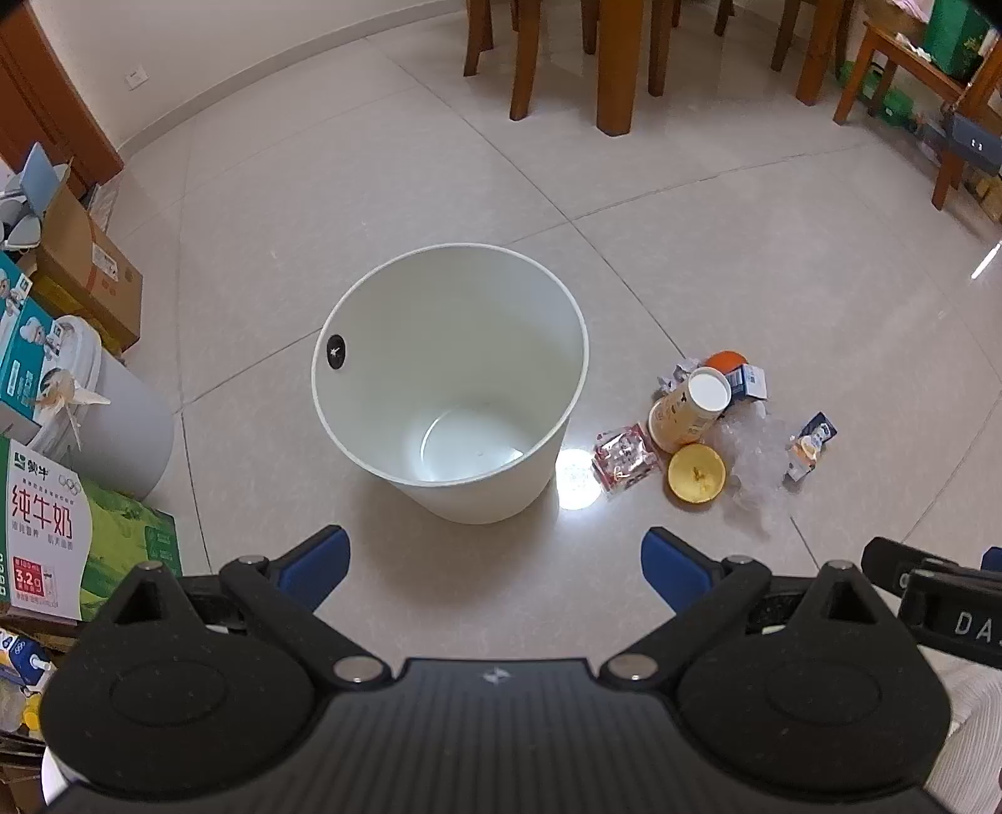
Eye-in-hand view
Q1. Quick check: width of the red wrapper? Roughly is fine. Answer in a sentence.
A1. The real width of the red wrapper is roughly 86mm.

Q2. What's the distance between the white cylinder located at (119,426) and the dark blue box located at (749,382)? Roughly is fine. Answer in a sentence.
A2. distance from the white cylinder to the dark blue box is roughly 872mm

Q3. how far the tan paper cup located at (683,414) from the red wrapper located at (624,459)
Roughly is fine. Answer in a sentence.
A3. The distance from the tan paper cup to the red wrapper is 108mm.

